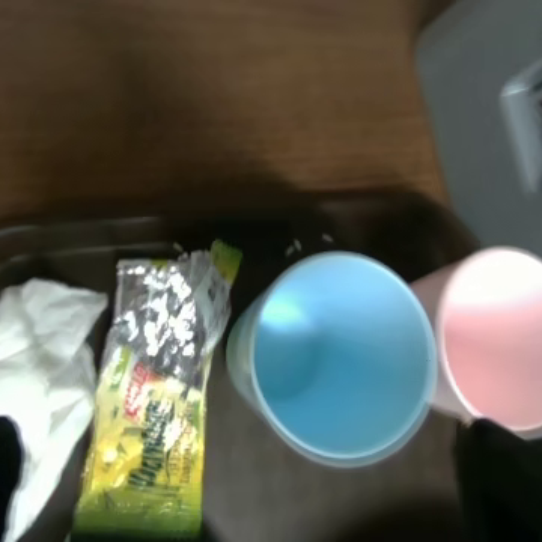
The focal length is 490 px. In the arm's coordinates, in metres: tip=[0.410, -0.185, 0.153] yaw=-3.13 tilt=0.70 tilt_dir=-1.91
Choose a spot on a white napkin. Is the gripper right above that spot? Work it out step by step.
White napkin: pixel (20, 375)
Spot straight below the gripper: (155, 399)
Offset right in the image ≈ -0.058 m
Offset up in the image ≈ 0.011 m
Image right, in the arm's axes = (cos(yaw), sin(yaw)) = (cos(-3.13), sin(-3.13)) = (-1.000, -0.012)
Image up, in the arm's axes = (-sin(yaw), cos(yaw)) = (0.012, -1.000)
Move = offset right * image right + offset up * image up = -0.058 * (-1.000, -0.012) + 0.011 * (0.012, -1.000) = (0.058, -0.010) m
Target = tip + move = (0.410, -0.185) + (0.058, -0.010) = (0.468, -0.195) m
Distance to move = sqrt(0.058^2 + (-0.010)^2) = 0.059 m
Lined up (within 0.02 m)? 0.059 >= 0.02, so no
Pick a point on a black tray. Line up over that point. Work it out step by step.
Black tray: pixel (277, 497)
Spot straight below the gripper: (155, 399)
Offset right in the image ≈ 0.065 m
Offset up in the image ≈ -0.051 m
Image right, in the arm's axes = (cos(yaw), sin(yaw)) = (cos(-3.13), sin(-3.13)) = (-1.000, -0.012)
Image up, in the arm's axes = (-sin(yaw), cos(yaw)) = (0.012, -1.000)
Move = offset right * image right + offset up * image up = 0.065 * (-1.000, -0.012) + (-0.051) * (0.012, -1.000) = (-0.066, 0.050) m
Target = tip + move = (0.410, -0.185) + (-0.066, 0.050) = (0.344, -0.135) m
Distance to move = sqrt((-0.066)^2 + 0.050^2) = 0.083 m
Lined up already (within 0.02 m)? 0.083 >= 0.02, so no
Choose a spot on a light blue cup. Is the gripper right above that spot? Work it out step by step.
Light blue cup: pixel (331, 354)
Spot straight below the gripper: (155, 399)
Offset right in the image ≈ 0.084 m
Offset up in the image ≈ 0.022 m
Image right, in the arm's axes = (cos(yaw), sin(yaw)) = (cos(-3.13), sin(-3.13)) = (-1.000, -0.012)
Image up, in the arm's axes = (-sin(yaw), cos(yaw)) = (0.012, -1.000)
Move = offset right * image right + offset up * image up = 0.084 * (-1.000, -0.012) + 0.022 * (0.012, -1.000) = (-0.084, -0.023) m
Target = tip + move = (0.410, -0.185) + (-0.084, -0.023) = (0.326, -0.208) m
Distance to move = sqrt((-0.084)^2 + (-0.023)^2) = 0.087 m
Lined up (within 0.02 m)? 0.087 >= 0.02, so no
